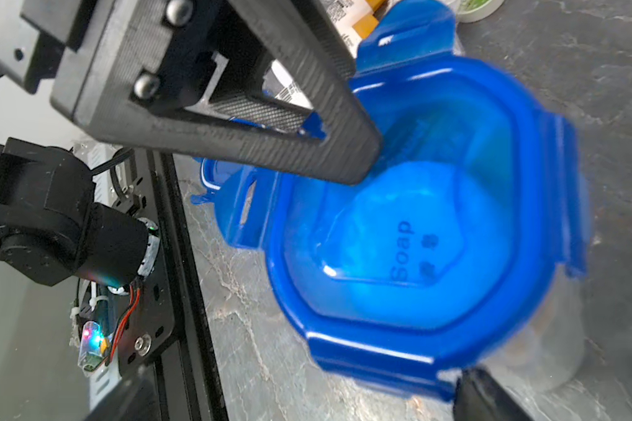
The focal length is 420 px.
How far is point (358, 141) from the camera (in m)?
0.11
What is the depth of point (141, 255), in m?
0.38
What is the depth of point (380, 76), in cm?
13.8
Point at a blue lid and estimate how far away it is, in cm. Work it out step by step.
Pixel: (413, 262)
Edges: (293, 324), (532, 98)
Span in pixels = √((532 − 293)² + (324 − 98)²) = 329 px
True span ≈ 8.3 cm
Depth = focal length × true span ÷ span in pixels = 420 × 8.3 ÷ 329 = 10.6 cm
